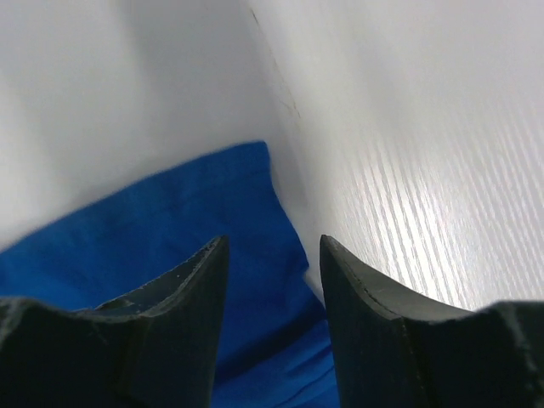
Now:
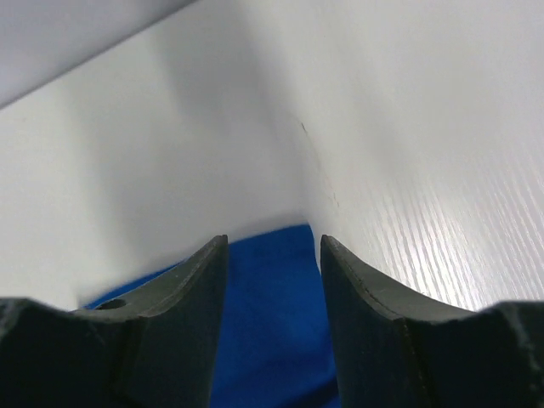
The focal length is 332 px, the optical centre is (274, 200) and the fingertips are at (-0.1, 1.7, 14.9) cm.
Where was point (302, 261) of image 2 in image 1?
[256, 182]
